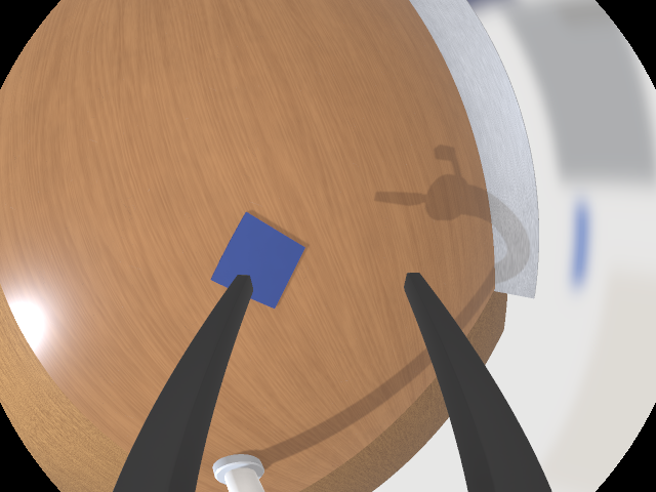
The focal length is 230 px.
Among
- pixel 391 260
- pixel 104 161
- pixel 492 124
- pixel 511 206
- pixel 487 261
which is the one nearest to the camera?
pixel 104 161

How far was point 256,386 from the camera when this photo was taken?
255 mm

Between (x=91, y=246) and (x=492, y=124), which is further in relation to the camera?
(x=492, y=124)

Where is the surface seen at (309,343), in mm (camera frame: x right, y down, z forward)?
(-26, 136, 293)

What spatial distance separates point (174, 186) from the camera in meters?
0.194

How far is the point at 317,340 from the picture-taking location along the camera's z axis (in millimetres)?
299

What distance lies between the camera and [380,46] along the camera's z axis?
12.84 inches

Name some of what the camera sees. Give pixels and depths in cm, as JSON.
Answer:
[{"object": "tile", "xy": [259, 259], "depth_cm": 24.5}]

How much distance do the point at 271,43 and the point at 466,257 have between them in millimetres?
629

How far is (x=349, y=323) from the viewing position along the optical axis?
0.326 metres

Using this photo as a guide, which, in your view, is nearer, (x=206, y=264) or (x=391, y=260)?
(x=206, y=264)

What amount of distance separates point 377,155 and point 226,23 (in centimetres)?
31.7

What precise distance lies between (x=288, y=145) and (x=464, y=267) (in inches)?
20.48

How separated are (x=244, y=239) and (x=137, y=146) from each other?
0.544 feet

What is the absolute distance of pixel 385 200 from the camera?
0.346m

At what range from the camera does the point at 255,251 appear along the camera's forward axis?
0.242 meters

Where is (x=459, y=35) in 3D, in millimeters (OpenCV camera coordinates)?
(387, -619, 372)

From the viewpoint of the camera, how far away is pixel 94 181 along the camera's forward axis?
140mm
